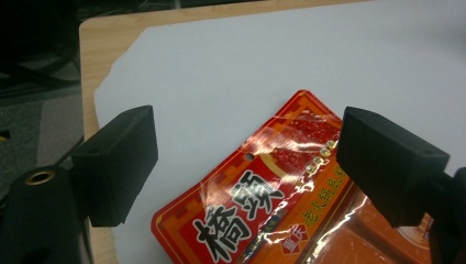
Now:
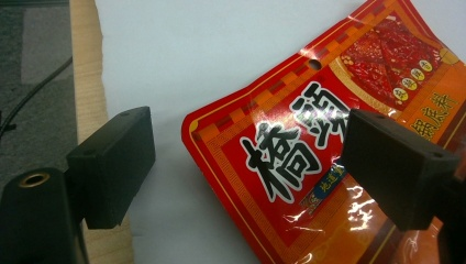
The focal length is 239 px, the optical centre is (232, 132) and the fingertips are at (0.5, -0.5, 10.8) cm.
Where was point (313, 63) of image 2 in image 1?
[248, 155]
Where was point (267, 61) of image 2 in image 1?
[215, 159]
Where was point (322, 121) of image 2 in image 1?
[252, 199]
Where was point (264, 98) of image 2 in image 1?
[211, 188]
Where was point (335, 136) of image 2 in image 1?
[262, 210]
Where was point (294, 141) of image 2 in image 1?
[232, 217]
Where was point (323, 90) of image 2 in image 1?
[254, 176]
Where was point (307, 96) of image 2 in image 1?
[242, 182]
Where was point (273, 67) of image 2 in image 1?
[218, 164]
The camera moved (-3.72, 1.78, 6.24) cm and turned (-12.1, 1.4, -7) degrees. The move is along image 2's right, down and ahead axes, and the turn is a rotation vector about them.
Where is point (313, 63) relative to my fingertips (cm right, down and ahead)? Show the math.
Match in image 1: (248, 155)
Lens distortion: small
Without the rotation = (248, 155) rotated by (12.1, -1.4, 7) degrees = (242, 106)
Disparity in x = 242 - 313 = -71 px
Pixels from centre = 242 - 232 = 10 px
Depth = (focal length * move right - pixels from centre * move ahead) / disparity = (239 * (-3.72) - 10 * 6.24) / (-71) = (-889.08 - 62.4) / (-71) = -951.48 / (-71) = 13.4 cm
Right of the camera = (x - centre x) * depth / focal length = (313 - 232) * 13.4 / 239 = 4.5 cm
Down from the camera = (y - centre y) * depth / focal length = (63 - 132) * 13.4 / 239 = -3.9 cm
Offset = (right, down, depth) - fingertips = (4.5, -3.9, 13.4) - (0.5, -0.5, 10.8) = (4.0, -3.4, 2.6) cm
Is that point where the fingertips would close? no
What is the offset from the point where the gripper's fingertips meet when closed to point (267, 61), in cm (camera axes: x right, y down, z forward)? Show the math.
Match in image 1: (215, 159)
Lens distortion: small
Without the rotation = (215, 159) rotated by (12.1, -1.4, 7) degrees = (209, 106)
Disparity in x = 209 - 267 = -58 px
Pixels from centre = 209 - 232 = -23 px
Depth = (focal length * move right - pixels from centre * move ahead) / disparity = (239 * (-3.72) - (-23) * 6.24) / (-58) = (-889.08 - (-143.52)) / (-58) = -745.56 / (-58) = 12.9 cm
Right of the camera = (x - centre x) * depth / focal length = (267 - 232) * 12.9 / 239 = 1.9 cm
Down from the camera = (y - centre y) * depth / focal length = (61 - 132) * 12.9 / 239 = -3.8 cm
Offset = (right, down, depth) - fingertips = (1.9, -3.8, 12.9) - (0.5, -0.5, 10.8) = (1.4, -3.3, 2.1) cm
Is that point where the fingertips would close? no
